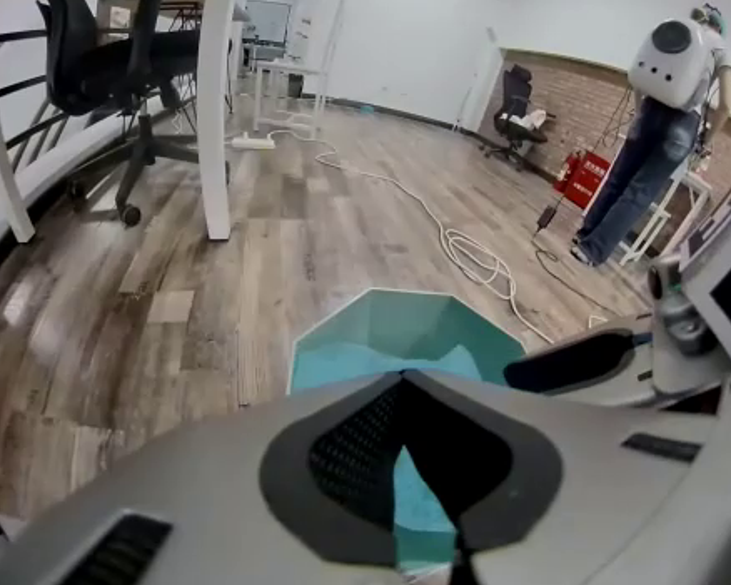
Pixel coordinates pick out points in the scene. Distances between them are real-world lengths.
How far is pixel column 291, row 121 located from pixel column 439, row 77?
Looks like 2.428 m.
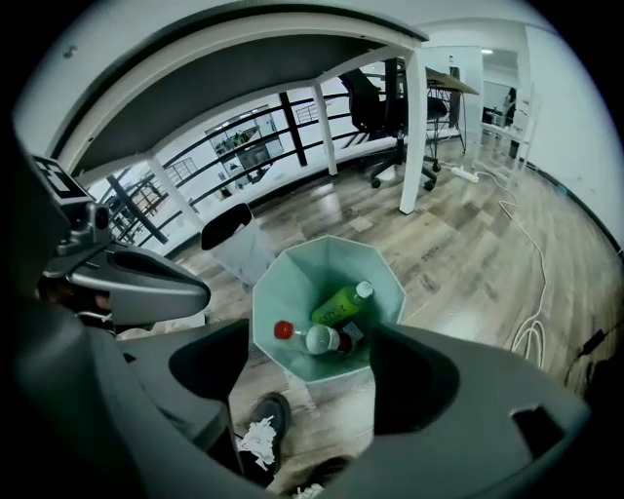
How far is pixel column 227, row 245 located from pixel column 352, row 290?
Looks like 0.376 m.
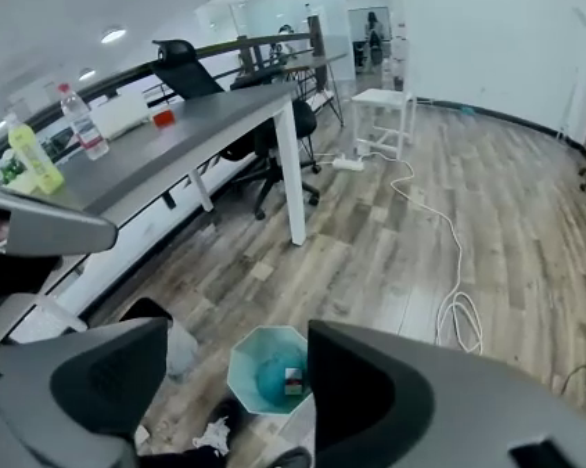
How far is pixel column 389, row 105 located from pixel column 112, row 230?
Looks like 1.674 m.
